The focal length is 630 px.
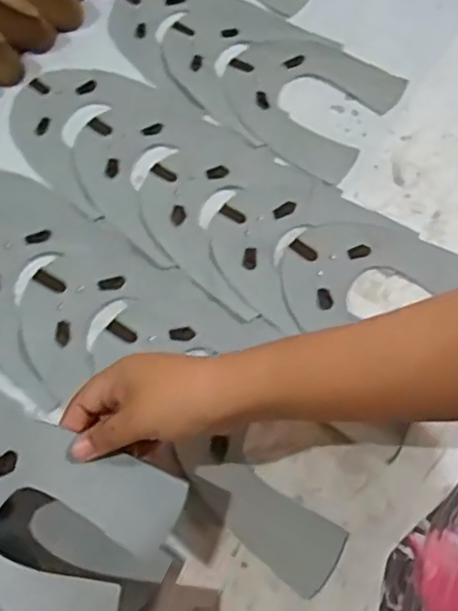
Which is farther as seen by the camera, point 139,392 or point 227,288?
point 227,288

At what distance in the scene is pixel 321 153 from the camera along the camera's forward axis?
583 millimetres

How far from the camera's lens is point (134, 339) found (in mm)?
520

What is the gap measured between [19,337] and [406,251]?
333 mm

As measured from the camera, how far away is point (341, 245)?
0.54 meters

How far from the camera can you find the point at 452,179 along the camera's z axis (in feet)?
1.87

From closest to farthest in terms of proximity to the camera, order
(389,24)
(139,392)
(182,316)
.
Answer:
(139,392)
(182,316)
(389,24)

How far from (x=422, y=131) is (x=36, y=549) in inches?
19.07

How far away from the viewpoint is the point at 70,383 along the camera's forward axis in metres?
0.51

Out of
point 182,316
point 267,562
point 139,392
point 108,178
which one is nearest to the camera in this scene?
point 139,392

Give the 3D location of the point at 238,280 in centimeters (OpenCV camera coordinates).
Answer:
(0.9, -2.2, 53.5)

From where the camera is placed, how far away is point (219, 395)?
1.237ft

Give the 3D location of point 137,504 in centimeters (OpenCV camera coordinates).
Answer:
(-5.6, 12.4, 40.5)

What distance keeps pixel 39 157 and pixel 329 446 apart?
368 mm

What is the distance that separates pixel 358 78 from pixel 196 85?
0.539 feet

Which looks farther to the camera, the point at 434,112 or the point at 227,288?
the point at 434,112

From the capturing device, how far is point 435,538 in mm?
324

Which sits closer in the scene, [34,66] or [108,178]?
[108,178]

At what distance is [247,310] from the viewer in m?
0.52

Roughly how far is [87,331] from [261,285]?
0.15m

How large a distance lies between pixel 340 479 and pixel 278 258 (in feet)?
0.62

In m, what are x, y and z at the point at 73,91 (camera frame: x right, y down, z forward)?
(-0.152, -0.212, 0.623)

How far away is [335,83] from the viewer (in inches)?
24.30
